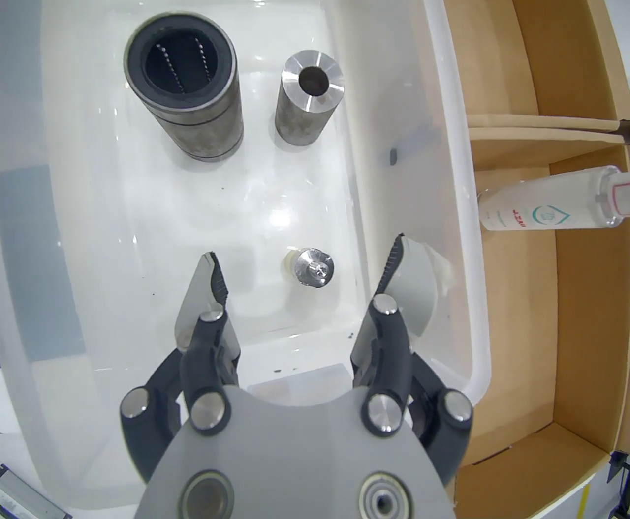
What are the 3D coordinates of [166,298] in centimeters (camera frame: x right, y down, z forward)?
(-10.3, 3.5, 17.3)

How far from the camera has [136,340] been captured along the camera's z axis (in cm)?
17.0

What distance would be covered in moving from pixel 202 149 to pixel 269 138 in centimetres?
5.5

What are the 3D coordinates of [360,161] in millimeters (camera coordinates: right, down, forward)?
(44, -72, 188)

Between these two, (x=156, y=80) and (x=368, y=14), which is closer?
(x=156, y=80)

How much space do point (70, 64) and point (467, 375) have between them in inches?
12.58

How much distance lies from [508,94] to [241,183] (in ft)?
0.92

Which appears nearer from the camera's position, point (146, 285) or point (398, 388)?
point (398, 388)

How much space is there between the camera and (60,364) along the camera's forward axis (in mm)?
160

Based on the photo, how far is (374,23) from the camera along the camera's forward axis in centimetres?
13.6

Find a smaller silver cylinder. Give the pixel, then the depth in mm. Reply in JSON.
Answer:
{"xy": [308, 97], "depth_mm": 134}

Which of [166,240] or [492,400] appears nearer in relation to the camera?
[166,240]

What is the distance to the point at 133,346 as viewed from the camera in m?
0.17

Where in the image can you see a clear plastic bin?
(461, 245)

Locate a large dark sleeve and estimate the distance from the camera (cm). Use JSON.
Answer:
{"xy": [183, 79], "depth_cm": 13.4}

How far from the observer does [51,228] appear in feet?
0.51

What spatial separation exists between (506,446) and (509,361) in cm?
10.7

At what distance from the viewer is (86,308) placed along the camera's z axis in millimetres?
162

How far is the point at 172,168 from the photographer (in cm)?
16.9

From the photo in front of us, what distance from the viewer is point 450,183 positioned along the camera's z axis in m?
0.10
